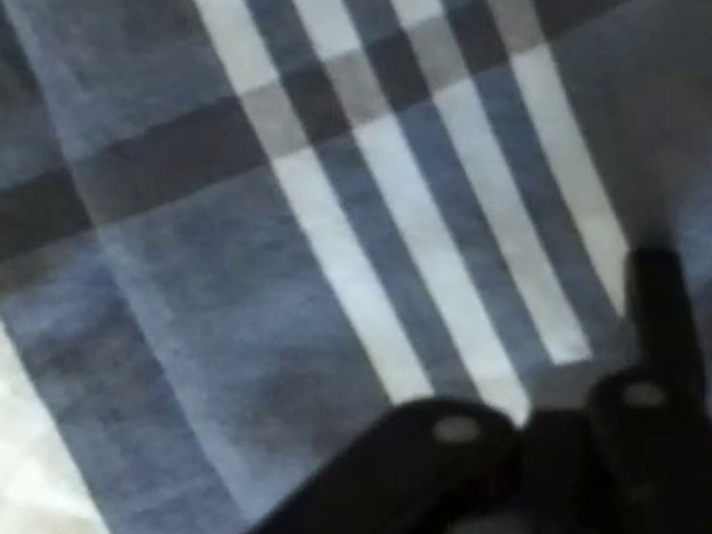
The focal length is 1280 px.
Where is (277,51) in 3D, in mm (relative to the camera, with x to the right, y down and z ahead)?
(-9, -27, 160)

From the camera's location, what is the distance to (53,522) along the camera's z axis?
19.3 centimetres

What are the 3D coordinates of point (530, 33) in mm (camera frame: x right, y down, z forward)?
(21, -29, 154)

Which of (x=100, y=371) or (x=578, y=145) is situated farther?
(x=100, y=371)

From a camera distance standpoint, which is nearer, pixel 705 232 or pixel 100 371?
pixel 705 232

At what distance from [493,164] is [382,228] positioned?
0.02 meters

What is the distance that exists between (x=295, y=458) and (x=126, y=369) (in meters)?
0.03

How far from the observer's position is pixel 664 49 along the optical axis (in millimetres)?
152

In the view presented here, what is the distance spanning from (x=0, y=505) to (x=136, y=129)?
6.1 cm

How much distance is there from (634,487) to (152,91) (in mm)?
87

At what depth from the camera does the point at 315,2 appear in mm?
157

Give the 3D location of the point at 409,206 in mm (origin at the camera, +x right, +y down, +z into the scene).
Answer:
(7, -8, 165)

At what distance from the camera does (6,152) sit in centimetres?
17.4

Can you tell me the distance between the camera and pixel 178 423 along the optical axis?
0.18 metres

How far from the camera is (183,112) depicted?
6.50 inches

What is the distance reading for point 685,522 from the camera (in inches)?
3.82

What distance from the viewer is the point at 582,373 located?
168 millimetres

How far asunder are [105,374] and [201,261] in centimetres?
2.2

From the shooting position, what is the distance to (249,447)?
0.18 meters

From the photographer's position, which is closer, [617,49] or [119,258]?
[617,49]

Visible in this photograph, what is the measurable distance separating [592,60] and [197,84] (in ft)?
0.16
